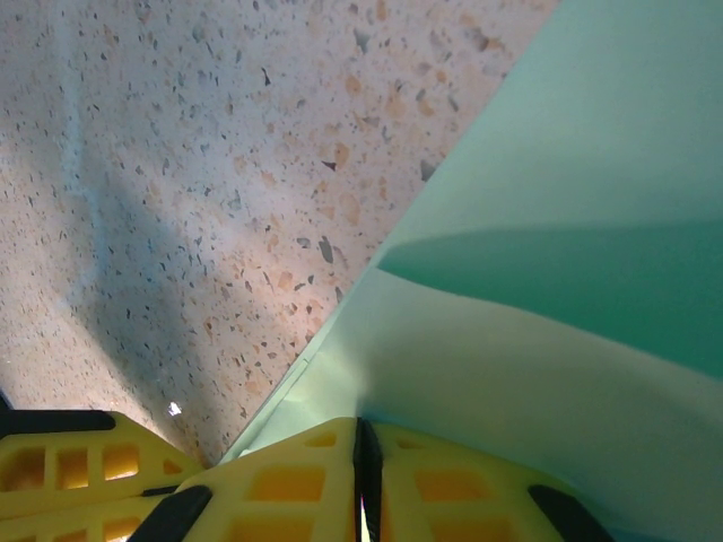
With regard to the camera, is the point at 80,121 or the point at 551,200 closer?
the point at 551,200

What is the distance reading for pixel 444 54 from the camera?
0.06 m

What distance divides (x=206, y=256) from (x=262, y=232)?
2.4cm

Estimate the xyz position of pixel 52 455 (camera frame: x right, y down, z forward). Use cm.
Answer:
(-8.1, 4.7, 11.3)

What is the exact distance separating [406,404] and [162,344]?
0.09 meters

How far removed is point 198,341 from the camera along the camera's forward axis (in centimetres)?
12.5

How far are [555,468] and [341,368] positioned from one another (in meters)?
0.04

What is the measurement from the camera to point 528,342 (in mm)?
66

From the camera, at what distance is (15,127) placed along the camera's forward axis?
16.4 centimetres

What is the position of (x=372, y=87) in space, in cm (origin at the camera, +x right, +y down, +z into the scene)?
(0.1, -3.0, 7.0)

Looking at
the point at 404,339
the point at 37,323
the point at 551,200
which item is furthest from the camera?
the point at 37,323

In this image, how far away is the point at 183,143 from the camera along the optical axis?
10.4 centimetres

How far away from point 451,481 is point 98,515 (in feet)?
0.32

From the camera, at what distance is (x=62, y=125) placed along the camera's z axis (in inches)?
5.50

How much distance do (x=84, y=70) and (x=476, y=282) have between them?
0.12m

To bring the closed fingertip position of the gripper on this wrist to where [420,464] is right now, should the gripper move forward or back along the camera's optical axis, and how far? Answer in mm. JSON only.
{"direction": "back", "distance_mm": 24}

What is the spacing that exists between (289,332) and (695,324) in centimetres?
7.3

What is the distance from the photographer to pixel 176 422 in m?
0.15

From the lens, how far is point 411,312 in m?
0.08

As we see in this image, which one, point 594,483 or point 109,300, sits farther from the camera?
point 109,300

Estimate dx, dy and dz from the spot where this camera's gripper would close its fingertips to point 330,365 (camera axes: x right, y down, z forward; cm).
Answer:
(-0.8, -1.6, 0.1)

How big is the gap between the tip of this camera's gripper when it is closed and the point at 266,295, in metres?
0.04

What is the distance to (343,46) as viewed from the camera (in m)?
0.07

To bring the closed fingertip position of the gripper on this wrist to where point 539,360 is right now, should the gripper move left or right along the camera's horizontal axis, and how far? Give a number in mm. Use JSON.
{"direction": "right", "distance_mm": 25}

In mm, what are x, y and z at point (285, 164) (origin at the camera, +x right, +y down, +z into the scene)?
(-15, -22, 86)

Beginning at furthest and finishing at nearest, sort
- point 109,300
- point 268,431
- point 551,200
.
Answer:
1. point 109,300
2. point 268,431
3. point 551,200

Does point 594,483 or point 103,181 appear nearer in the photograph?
point 594,483
